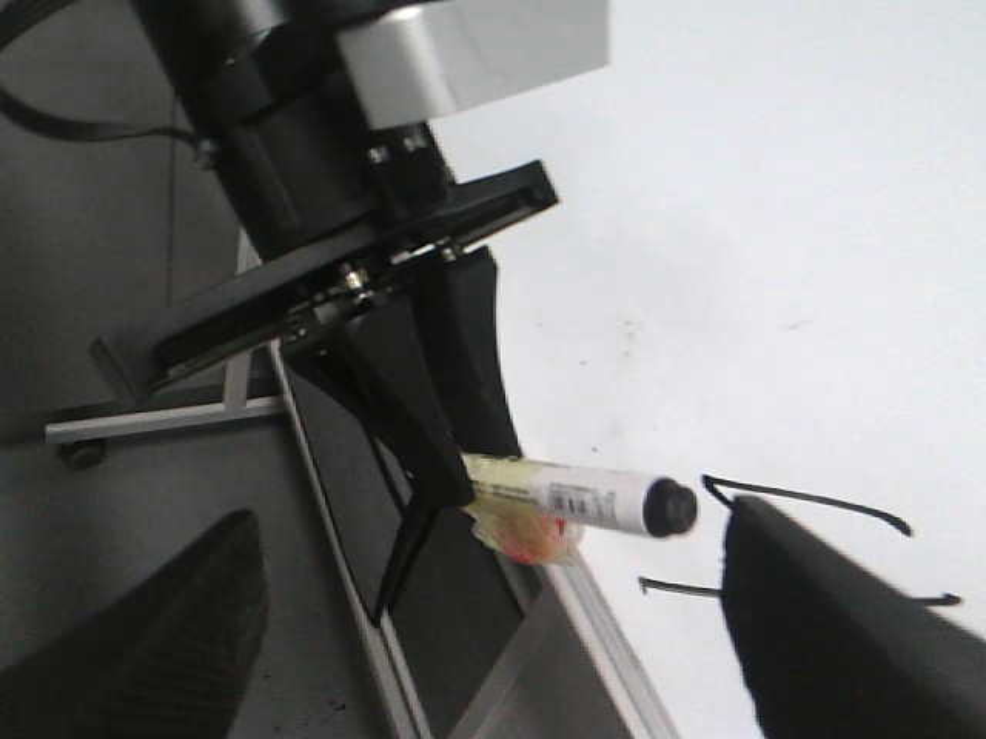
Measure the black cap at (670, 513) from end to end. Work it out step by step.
True size ~ 1.3 cm
Edges: (670, 479), (670, 535)
Apparent size = 535 - 479 = 56 px
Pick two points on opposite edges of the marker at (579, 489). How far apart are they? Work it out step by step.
True size ~ 1.4 cm
Edges: (574, 520), (583, 468)
Apparent size = sqrt((583 - 574)**2 + (520 - 468)**2) = 53 px
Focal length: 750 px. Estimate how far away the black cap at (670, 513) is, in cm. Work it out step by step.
Distance = focal length * true size / apparent size = 750 * 1.3 / 56 = 17.4 cm
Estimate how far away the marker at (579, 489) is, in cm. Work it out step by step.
Distance = focal length * true size / apparent size = 750 * 1.4 / 53 = 19.8 cm
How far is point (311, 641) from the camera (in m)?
1.163
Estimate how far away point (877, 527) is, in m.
0.318
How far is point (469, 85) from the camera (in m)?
0.156
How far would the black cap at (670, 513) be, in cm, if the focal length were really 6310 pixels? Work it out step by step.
Distance = focal length * true size / apparent size = 6310 * 1.3 / 56 = 146.5 cm
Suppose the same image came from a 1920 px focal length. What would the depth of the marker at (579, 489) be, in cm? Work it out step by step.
Distance = focal length * true size / apparent size = 1920 * 1.4 / 53 = 50.7 cm
